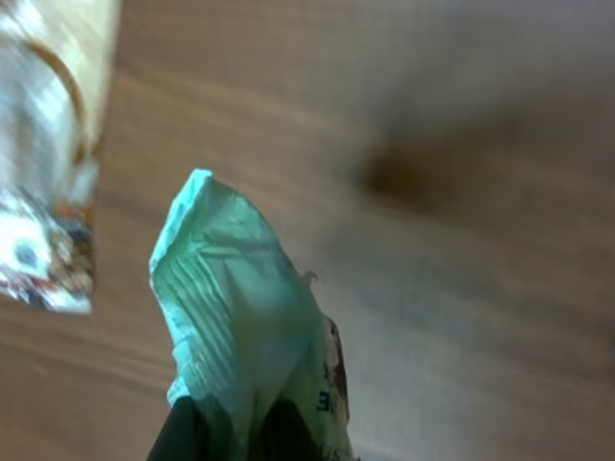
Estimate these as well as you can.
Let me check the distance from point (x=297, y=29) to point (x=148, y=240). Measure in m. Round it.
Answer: 0.14
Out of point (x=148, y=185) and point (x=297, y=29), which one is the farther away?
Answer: point (x=148, y=185)
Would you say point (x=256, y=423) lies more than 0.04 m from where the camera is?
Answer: yes
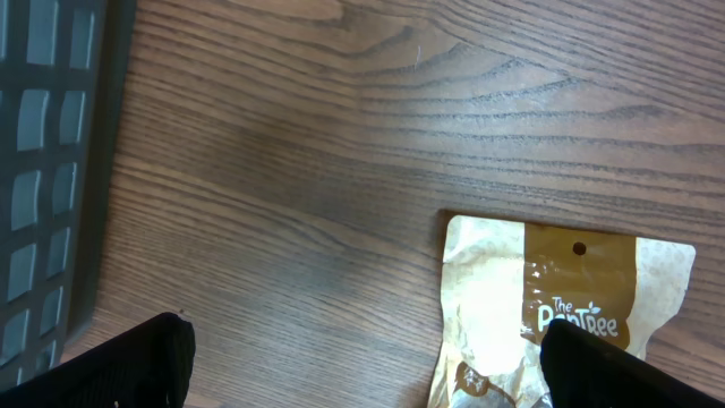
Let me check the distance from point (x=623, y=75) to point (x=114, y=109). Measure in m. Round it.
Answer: 0.30
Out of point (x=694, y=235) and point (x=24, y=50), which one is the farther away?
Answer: point (x=694, y=235)
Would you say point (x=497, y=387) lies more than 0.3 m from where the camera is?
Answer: no
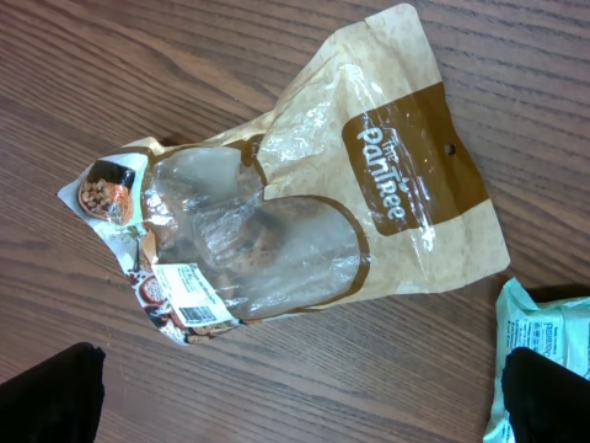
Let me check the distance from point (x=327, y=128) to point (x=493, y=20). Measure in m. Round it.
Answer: 0.10
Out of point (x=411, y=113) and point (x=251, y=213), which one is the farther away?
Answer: point (x=251, y=213)
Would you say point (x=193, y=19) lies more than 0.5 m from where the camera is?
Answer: no
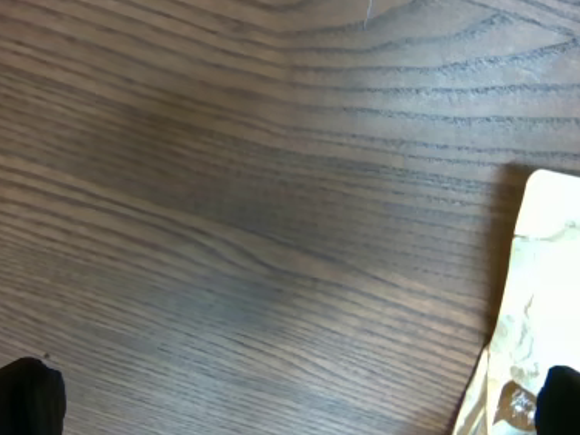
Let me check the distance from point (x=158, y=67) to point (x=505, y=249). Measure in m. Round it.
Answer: 0.18
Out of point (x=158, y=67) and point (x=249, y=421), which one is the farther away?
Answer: point (x=249, y=421)
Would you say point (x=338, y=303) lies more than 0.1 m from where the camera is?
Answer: yes
